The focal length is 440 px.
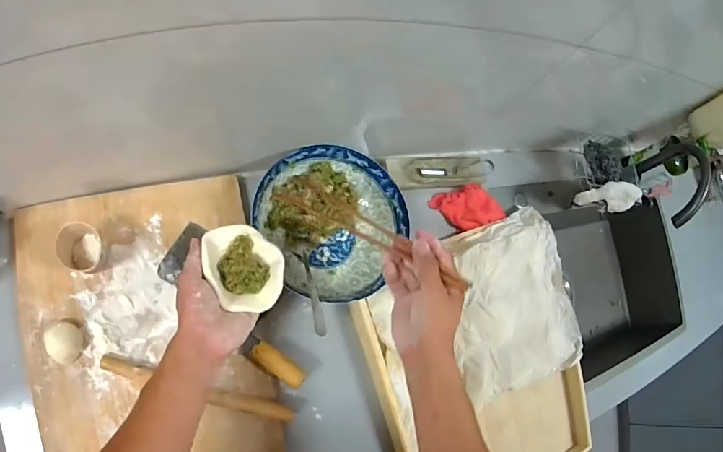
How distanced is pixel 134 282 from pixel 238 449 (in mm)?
282

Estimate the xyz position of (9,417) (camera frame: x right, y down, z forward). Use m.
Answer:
(-0.503, 0.279, 0.450)

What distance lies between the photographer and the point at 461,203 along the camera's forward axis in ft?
2.583

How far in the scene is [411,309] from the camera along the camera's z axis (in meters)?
0.485

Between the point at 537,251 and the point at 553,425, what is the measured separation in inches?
13.25

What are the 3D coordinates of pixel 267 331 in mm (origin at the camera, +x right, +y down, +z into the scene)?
(-134, 154, 620)

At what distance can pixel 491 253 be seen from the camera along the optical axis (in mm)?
731

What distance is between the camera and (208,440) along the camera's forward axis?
0.548 meters

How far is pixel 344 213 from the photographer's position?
0.661 metres

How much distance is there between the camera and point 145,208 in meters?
0.595

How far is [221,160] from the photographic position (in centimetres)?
64.1

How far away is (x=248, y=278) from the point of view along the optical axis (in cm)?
48.7

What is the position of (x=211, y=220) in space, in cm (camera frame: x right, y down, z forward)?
(-21.7, -0.9, 62.0)

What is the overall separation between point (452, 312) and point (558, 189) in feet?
1.957

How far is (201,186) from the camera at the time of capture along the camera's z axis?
62.4 cm
